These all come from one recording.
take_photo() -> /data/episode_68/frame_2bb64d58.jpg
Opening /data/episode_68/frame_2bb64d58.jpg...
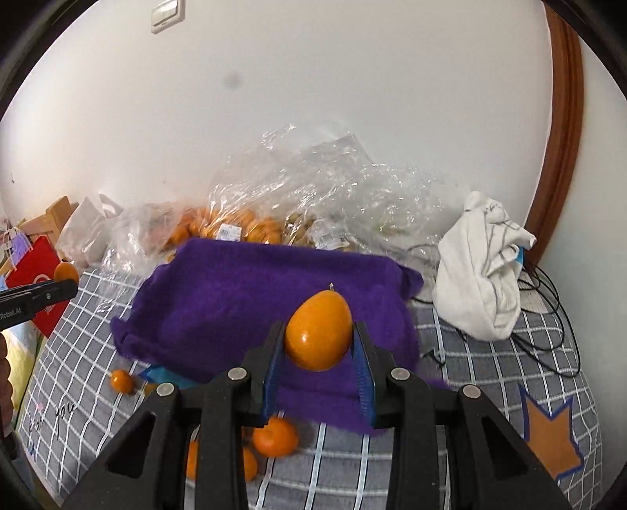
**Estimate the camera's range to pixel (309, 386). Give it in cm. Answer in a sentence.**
That's 22.6 cm.

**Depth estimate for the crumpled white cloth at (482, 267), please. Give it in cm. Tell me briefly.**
About 24.6 cm.

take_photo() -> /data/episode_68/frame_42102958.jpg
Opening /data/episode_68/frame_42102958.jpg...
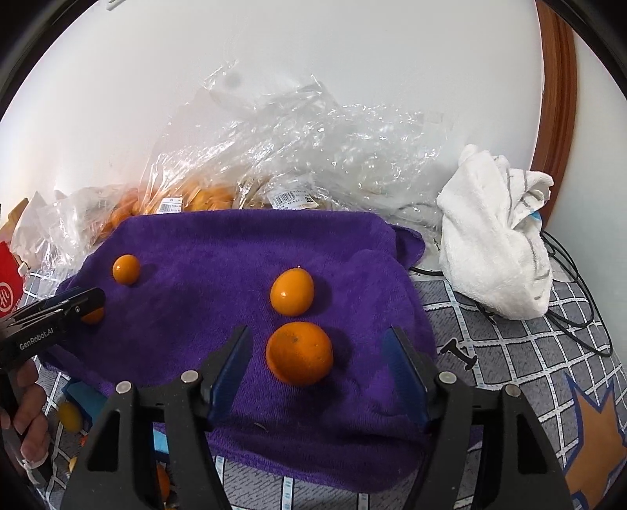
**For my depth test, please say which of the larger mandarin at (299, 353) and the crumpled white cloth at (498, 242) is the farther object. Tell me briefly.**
Farther: the crumpled white cloth

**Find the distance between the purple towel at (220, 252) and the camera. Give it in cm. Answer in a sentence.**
That's 24.1 cm.

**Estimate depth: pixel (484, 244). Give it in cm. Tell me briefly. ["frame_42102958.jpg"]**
Looks like 16.5 cm.

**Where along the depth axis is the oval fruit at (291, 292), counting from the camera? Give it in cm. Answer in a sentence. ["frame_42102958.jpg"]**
The depth is 16.9 cm.

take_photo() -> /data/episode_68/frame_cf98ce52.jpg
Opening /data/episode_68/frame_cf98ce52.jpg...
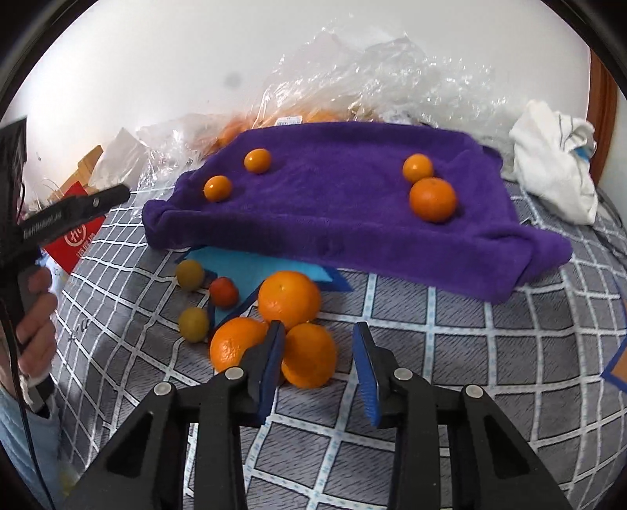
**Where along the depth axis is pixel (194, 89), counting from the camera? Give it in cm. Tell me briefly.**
Approximately 39.8 cm.

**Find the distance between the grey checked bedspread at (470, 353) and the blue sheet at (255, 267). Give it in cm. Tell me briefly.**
approx 17.0 cm

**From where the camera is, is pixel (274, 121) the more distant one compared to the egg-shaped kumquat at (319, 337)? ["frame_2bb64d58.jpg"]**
Yep.

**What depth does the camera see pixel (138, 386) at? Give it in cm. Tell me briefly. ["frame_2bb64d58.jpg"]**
Close to 21.1 cm.

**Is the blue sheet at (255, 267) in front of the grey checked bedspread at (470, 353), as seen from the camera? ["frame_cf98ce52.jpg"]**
Nope.

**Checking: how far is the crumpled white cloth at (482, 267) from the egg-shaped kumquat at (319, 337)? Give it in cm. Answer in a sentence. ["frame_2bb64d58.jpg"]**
The distance is about 24.7 cm.

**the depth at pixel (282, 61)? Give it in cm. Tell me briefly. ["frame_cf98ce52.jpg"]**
Close to 30.0 cm.

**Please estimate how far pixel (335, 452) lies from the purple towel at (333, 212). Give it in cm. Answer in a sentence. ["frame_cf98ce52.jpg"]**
It's about 18.6 cm.

